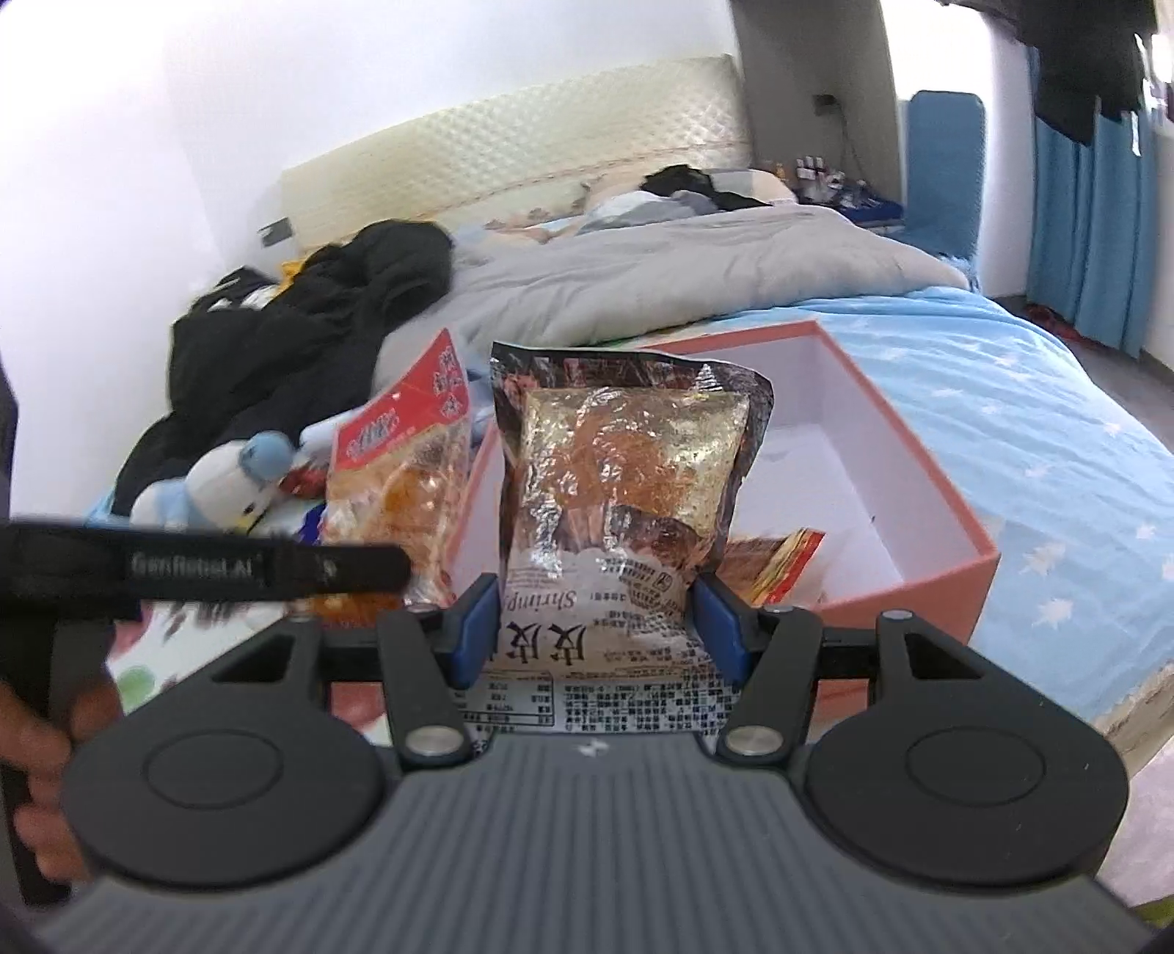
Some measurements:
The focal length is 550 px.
**To get the pink box @ (841, 468) more centred, should the arm rotate the camera a bit right?**
Yes

**With x increasing rightward, is the step dx from the image centre to the pink box @ (841, 468) positive?**
Yes

